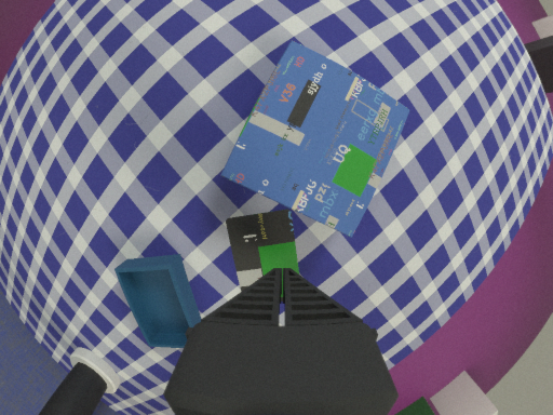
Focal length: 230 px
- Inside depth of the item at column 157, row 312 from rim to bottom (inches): 0.8 inches
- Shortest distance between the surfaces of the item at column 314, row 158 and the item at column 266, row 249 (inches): 0.2 inches
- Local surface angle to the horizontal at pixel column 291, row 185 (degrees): 0°
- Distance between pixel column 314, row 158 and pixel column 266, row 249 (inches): 3.4 inches
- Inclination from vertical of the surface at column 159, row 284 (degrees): 90°
